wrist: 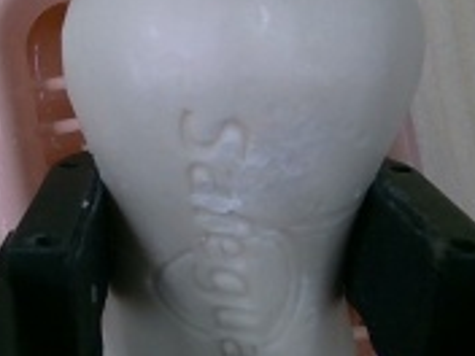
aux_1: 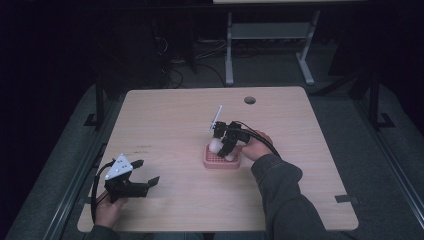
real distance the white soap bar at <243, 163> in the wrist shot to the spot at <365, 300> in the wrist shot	3 cm
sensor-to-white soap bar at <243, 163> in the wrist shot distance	8 cm
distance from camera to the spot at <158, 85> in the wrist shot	7 cm
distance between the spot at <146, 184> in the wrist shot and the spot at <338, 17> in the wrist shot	3 cm
